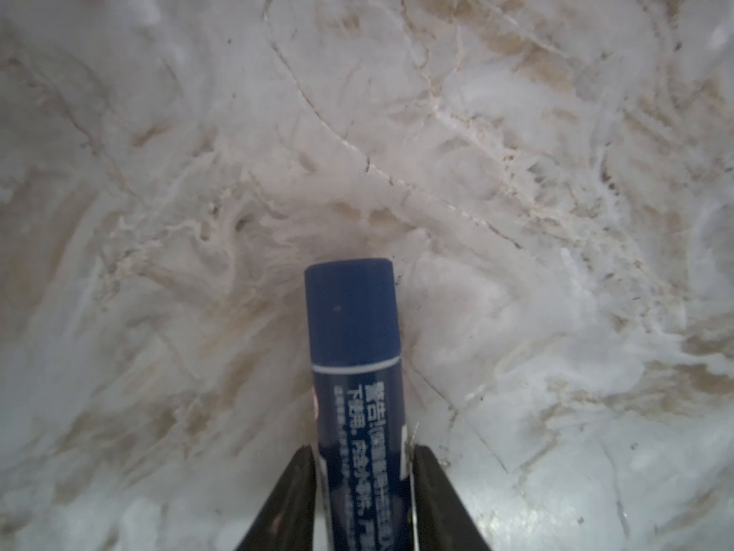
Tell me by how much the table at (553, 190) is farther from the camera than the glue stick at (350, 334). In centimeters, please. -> Roughly 2.6 cm.
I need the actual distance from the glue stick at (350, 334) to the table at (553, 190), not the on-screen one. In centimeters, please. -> Roughly 8.2 cm in a straight line.
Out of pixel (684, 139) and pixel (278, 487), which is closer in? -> Pixel (278, 487), by the look of it.
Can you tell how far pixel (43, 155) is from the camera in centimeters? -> 10.0 cm or so.
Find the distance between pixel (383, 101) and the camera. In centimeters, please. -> It's about 10.4 cm away.
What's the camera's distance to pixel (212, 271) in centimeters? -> Somewhere near 10.0 cm.
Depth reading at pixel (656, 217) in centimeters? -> It's 10.5 cm away.
